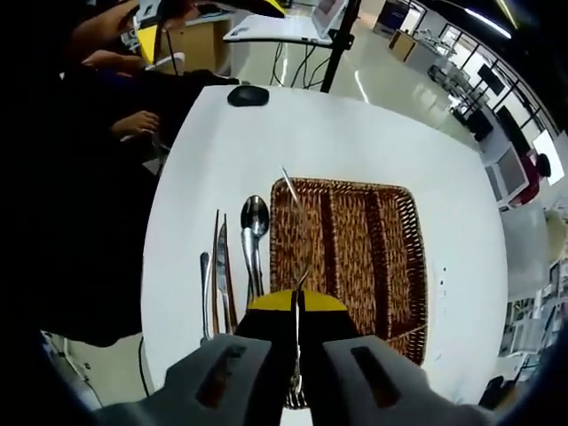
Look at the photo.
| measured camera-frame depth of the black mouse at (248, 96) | 37 cm |
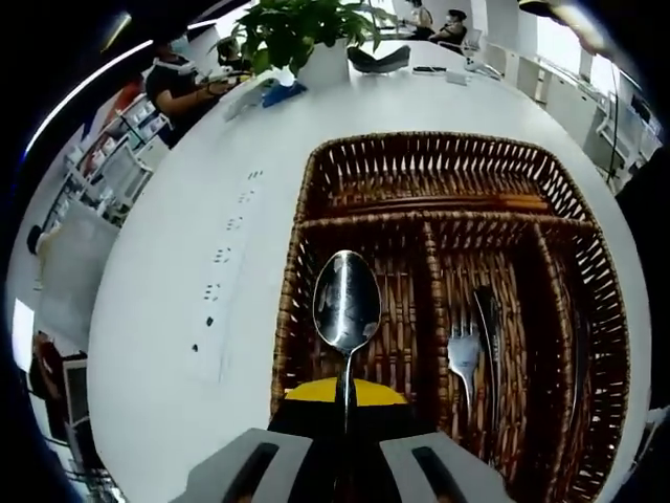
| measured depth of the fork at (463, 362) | 12 cm |
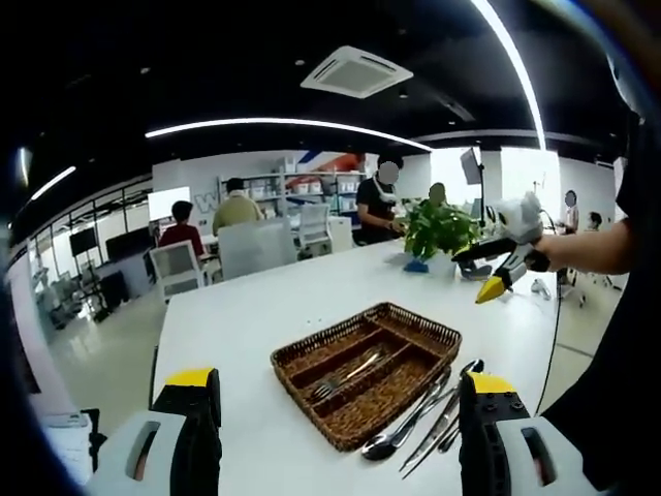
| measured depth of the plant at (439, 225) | 76 cm |
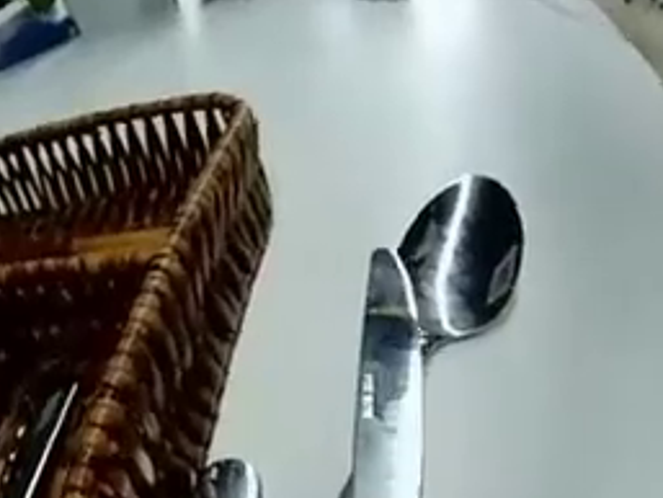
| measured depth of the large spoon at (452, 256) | 18 cm |
